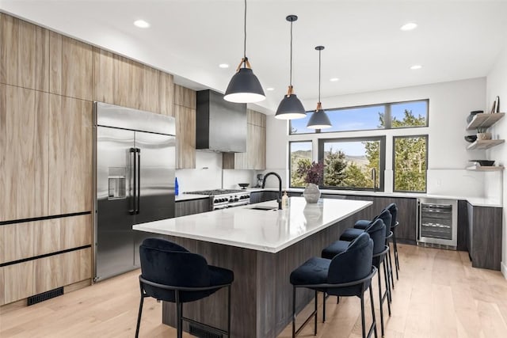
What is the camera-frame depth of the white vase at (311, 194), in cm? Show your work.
Edges: (311, 183), (311, 203)
Actual size parallel to the image plane ≈ 25.5 cm
Size in the image = 203 - 183 = 20 px
Focal length ≈ 310 px
Depth = focal length × actual size / size in the image = 310 × 25.5 / 20 = 395.2 cm
